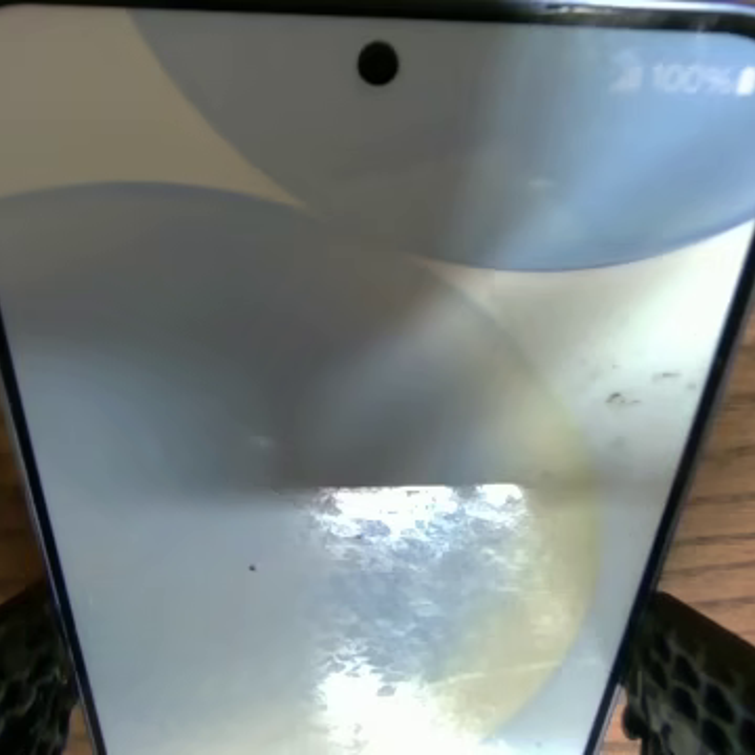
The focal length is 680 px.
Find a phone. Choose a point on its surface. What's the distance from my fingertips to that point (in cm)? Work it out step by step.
Where the fingertips would meet: pixel (355, 620), depth: about 9.5 cm
Phone: pixel (361, 359), depth: about 7.1 cm
Forward = object depth - fingertip depth = 7.1 - 9.5 = -2.4 cm
Right of the fingertips: about 0.1 cm
Down from the fingertips: about -3.6 cm
Total distance = sqrt(forward^2 + right^2 + down^2) = sqrt((-2.4)^2 + 0.1^2 + (-3.6)^2) = 4.3 cm
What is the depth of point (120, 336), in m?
0.069
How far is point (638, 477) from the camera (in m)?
0.079
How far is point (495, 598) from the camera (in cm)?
8.8
